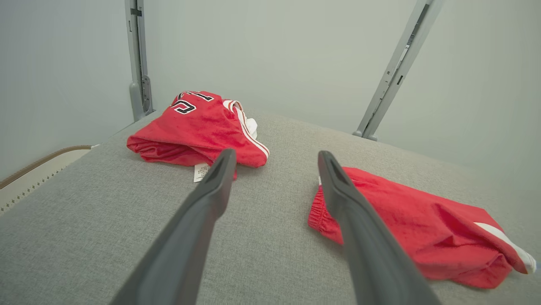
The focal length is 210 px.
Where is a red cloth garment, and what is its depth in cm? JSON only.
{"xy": [200, 127], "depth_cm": 28.3}
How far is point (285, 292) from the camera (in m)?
0.203
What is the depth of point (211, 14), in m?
0.763
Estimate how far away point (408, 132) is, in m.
0.884
